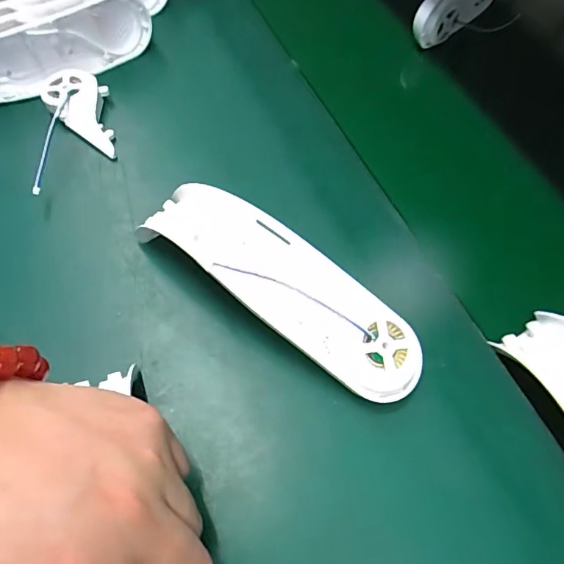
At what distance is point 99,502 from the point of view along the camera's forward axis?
16.5cm

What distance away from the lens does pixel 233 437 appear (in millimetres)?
260

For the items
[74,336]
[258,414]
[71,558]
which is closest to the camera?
[71,558]

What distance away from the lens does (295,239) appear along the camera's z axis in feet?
0.91

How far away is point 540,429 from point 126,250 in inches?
11.03

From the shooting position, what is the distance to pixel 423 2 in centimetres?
42.0

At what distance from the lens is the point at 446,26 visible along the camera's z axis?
1.416 ft

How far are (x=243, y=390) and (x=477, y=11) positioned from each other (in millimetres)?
467

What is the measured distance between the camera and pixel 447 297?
31.0 cm

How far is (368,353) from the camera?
25.5 cm

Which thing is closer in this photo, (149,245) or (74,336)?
(74,336)

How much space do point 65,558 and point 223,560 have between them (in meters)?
0.10

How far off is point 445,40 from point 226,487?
1.460 ft

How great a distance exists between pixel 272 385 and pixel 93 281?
141 mm

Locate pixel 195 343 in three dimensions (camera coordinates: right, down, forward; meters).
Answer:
(-0.054, 0.038, 0.289)

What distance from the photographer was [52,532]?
155 millimetres

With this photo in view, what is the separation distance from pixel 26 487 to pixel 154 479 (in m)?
0.04

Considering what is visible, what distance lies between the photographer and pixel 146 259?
319 mm

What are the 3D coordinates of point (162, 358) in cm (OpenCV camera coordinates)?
(-7.3, 4.7, 28.4)

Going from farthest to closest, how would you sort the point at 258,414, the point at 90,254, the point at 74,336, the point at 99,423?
the point at 90,254
the point at 74,336
the point at 258,414
the point at 99,423

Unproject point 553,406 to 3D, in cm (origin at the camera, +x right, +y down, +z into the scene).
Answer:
(15.7, 7.2, 26.9)

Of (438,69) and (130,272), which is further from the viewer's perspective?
(438,69)

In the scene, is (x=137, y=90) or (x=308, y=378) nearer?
(x=308, y=378)
